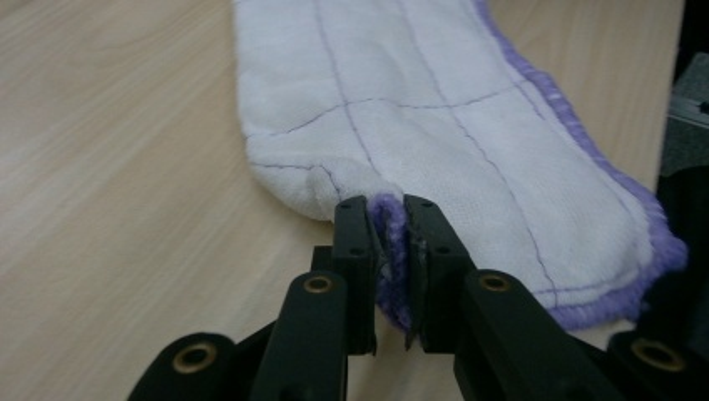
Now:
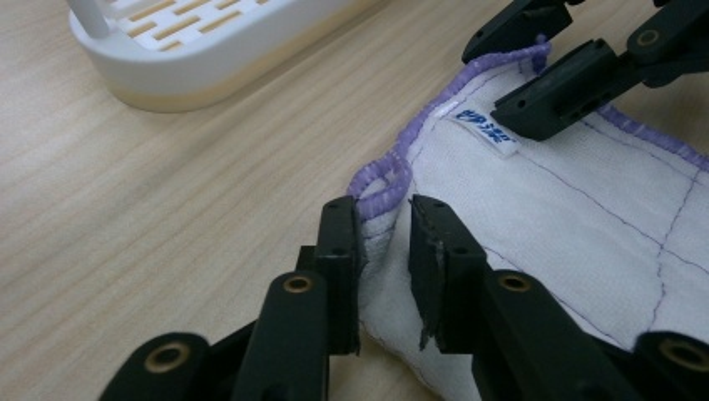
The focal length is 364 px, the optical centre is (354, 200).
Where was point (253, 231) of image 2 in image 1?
[60, 41]
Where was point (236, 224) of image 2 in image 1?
[49, 40]
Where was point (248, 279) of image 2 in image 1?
[55, 62]
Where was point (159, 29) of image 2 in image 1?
out of view
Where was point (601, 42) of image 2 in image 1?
moved
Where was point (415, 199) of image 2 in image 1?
on the gripper
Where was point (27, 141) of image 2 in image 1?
out of view
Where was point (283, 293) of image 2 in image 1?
on the gripper
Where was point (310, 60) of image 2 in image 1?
out of view
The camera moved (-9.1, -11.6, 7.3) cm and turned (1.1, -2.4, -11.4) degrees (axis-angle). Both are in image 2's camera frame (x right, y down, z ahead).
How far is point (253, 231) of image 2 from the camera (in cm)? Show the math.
Match in image 1: (60, 41)
Lens distortion: small
Corrected for the turn = (60, 41) rotated by (-1.1, 2.4, 11.4) degrees = (121, 3)
Disparity in y = 3 - 231 = -228 px
Pixels from centre = 3 - 200 = -197 px
Depth = (focal length * move down - pixels from centre * move ahead) / disparity = (364 * (-11.6) - (-197) * 7.3) / (-228) = (-4222.4 - (-1438.1)) / (-228) = -2784.3 / (-228) = 12.2 cm
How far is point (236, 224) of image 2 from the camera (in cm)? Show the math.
Match in image 1: (49, 40)
Lens distortion: small
Corrected for the turn = (49, 40) rotated by (-1.1, 2.4, 11.4) degrees = (112, 0)
Disparity in y = 0 - 224 = -224 px
Pixels from centre = 0 - 200 = -200 px
Depth = (focal length * move down - pixels from centre * move ahead) / disparity = (364 * (-11.6) - (-200) * 7.3) / (-224) = (-4222.4 - (-1460)) / (-224) = -2762.4 / (-224) = 12.3 cm
